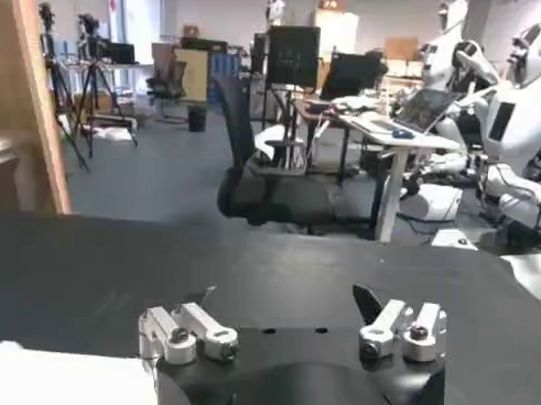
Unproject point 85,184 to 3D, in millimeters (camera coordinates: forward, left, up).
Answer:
(2993, 1551, 151)

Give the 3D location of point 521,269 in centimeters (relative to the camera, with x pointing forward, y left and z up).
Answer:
(174.2, -123.2, -32.7)

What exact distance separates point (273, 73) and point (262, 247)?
6.536ft

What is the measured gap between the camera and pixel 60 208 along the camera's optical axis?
1138mm

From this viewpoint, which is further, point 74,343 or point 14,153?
point 14,153

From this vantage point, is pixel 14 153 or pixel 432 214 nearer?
pixel 14 153

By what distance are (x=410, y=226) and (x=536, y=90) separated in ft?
4.098

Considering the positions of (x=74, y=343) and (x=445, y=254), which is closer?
(x=74, y=343)

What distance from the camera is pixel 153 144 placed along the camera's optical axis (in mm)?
4348

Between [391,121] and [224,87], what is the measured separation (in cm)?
87.4

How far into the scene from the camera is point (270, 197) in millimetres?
1631

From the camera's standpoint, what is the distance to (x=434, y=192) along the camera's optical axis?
8.534 feet

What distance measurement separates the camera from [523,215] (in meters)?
1.621

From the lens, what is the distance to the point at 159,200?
2.846 metres

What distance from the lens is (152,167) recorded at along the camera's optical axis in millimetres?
3556

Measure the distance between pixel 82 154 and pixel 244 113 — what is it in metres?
2.678

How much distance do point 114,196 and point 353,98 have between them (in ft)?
6.390

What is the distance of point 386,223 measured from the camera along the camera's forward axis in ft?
5.825

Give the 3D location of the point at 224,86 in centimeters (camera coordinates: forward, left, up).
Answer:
(155.5, 20.0, 50.0)

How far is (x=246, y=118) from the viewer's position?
70.81 inches

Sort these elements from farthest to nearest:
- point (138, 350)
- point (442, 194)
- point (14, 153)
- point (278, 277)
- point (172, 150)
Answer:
point (172, 150), point (442, 194), point (14, 153), point (278, 277), point (138, 350)

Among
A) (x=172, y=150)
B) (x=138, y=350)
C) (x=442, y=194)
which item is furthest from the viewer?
(x=172, y=150)

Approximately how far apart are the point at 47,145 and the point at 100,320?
0.874 metres
